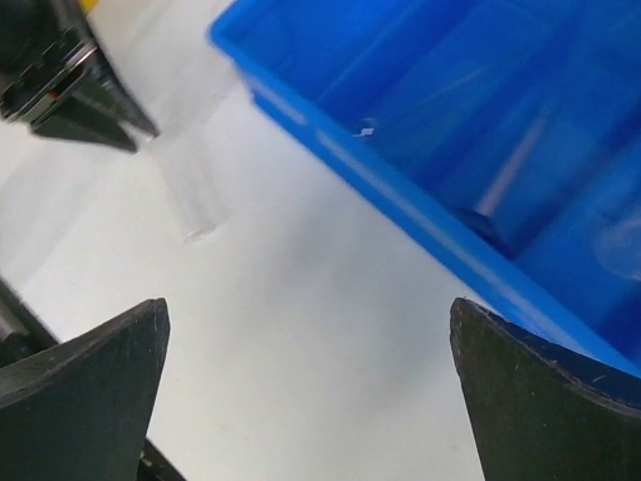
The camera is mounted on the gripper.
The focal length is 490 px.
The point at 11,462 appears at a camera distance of 71 mm.
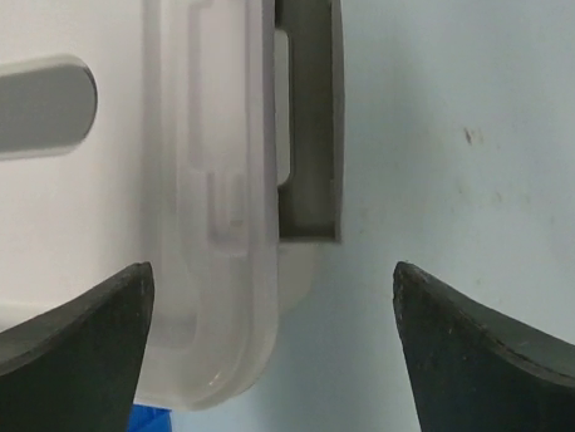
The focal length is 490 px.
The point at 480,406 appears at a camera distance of 86 mm.
